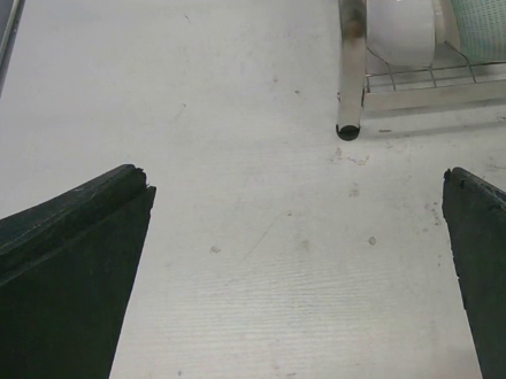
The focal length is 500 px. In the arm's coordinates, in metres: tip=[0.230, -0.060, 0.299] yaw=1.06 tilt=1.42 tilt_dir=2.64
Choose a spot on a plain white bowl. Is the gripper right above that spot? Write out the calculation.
Plain white bowl: at (403, 20)
Where the gripper would land: (307, 322)
Offset right in the picture ≈ 0.076 m
Offset up in the picture ≈ 0.214 m
Picture right, in the arm's axes = (cos(yaw), sin(yaw)) = (cos(1.06), sin(1.06)) = (0.489, 0.872)
Picture up, in the arm's axes = (-sin(yaw), cos(yaw)) = (-0.872, 0.489)
Move = offset right × picture right + offset up × picture up = 0.076 × (0.489, 0.872) + 0.214 × (-0.872, 0.489) = (-0.149, 0.171) m
Goal = tip + move = (0.230, -0.060) + (-0.149, 0.171) = (0.081, 0.111) m
Length of the move = √((-0.149)² + 0.171²) = 0.227 m
Lined up (within 0.02 m)? 0.227 ≥ 0.02, so no
